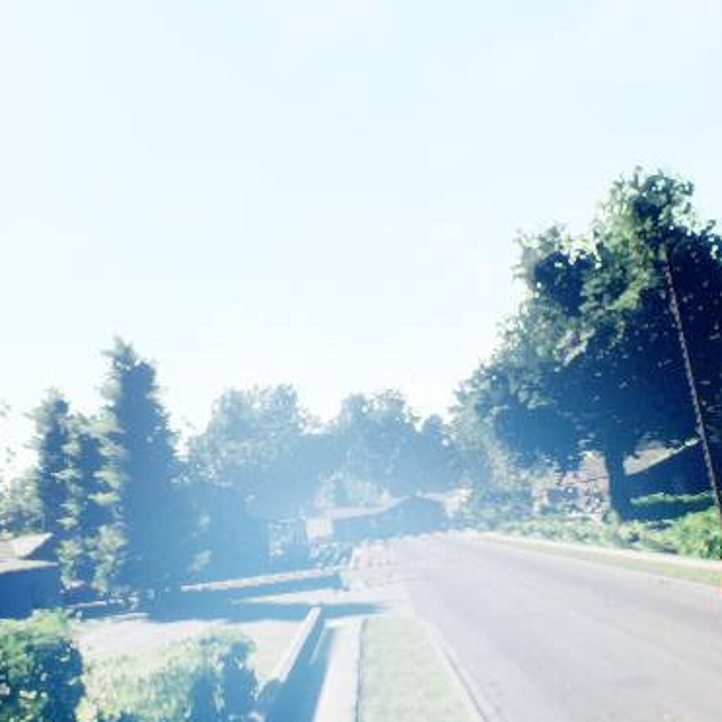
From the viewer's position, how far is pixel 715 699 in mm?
9850

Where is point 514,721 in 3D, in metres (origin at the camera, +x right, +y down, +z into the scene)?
(2.55, 5.99, 9.80)

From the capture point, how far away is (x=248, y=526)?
56.2 m

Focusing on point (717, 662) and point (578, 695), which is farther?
point (717, 662)

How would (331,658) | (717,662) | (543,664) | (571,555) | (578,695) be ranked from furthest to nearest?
(571,555) > (331,658) > (543,664) > (717,662) > (578,695)

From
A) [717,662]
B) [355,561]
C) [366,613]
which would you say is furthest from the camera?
[355,561]

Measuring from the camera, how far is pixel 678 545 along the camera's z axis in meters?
29.3

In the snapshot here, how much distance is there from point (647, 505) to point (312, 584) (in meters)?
36.4

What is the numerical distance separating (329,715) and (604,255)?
38.2 m

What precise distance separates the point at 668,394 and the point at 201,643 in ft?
121

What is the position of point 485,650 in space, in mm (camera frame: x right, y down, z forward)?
(3080, 7252, 14881)

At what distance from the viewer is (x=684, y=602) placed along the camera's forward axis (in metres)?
18.1

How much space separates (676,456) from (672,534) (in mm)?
35590

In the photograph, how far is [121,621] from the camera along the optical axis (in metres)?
30.0

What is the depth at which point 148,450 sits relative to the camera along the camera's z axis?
33.8 m

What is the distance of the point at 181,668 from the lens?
8169 mm

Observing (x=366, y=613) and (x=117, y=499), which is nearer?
(x=366, y=613)

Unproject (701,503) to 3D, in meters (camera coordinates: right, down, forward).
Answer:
(30.05, 13.10, 56.99)

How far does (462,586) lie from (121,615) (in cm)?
1956

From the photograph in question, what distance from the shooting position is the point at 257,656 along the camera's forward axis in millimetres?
17224

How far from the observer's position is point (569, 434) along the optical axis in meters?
48.5

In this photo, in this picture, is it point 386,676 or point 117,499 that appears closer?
point 386,676

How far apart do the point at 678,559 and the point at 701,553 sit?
1320mm
